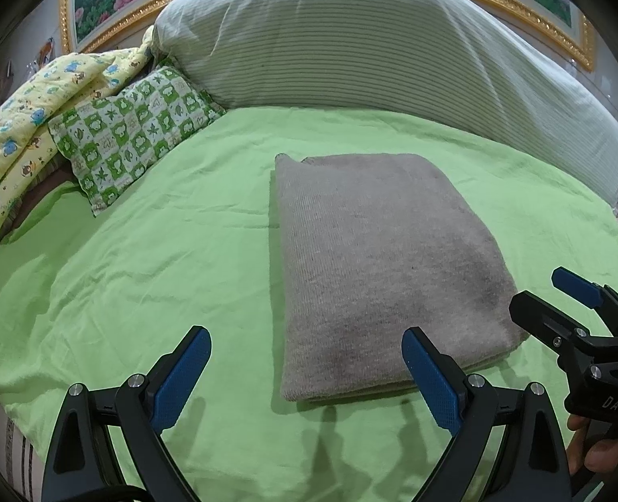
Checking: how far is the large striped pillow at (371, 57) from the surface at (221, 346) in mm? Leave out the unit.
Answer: 484
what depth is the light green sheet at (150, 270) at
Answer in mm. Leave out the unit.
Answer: 259
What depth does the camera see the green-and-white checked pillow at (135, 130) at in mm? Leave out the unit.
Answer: 354
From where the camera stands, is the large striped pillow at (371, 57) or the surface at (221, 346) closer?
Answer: surface at (221, 346)
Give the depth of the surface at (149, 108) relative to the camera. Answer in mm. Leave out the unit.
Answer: 358
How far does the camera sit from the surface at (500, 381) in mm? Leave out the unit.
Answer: 154
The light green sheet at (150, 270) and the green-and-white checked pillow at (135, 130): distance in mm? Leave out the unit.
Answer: 317
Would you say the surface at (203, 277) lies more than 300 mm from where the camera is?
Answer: No.
